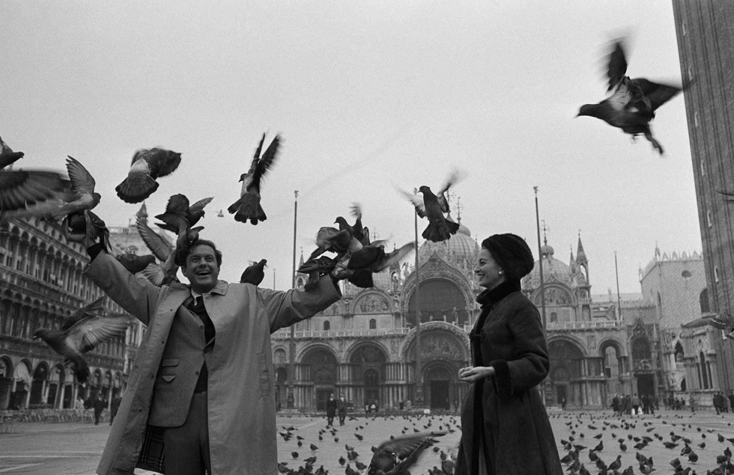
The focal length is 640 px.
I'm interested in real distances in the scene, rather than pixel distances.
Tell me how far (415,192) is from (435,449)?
3322 mm

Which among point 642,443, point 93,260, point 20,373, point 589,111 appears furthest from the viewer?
point 20,373

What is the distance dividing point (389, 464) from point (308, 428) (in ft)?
63.7

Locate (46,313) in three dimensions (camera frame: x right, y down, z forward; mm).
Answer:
(-16060, 3794, 31969)

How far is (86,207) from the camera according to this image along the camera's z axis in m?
4.30

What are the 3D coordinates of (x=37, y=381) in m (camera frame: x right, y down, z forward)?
(-16.13, 7.07, 31.16)

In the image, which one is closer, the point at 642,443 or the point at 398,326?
the point at 642,443

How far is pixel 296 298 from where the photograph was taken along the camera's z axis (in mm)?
4039

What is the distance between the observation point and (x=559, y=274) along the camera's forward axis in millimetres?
58562

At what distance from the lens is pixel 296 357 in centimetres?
5516

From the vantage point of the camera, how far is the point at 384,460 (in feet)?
16.3

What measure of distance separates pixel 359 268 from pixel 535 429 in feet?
4.62

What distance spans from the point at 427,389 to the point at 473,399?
165 ft

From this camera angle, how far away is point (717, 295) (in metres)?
34.9

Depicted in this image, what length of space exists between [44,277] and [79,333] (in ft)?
98.2

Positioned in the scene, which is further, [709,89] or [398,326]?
[398,326]

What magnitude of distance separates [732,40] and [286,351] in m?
39.9

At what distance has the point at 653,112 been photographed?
16.6 ft

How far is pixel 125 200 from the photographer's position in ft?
17.4

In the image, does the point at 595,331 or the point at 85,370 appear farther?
the point at 595,331

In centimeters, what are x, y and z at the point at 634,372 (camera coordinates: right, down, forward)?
(2324, 1170, 5531)

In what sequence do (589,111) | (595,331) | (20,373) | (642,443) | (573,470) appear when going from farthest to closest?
(595,331) → (20,373) → (642,443) → (573,470) → (589,111)

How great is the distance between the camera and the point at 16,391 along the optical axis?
94.7ft
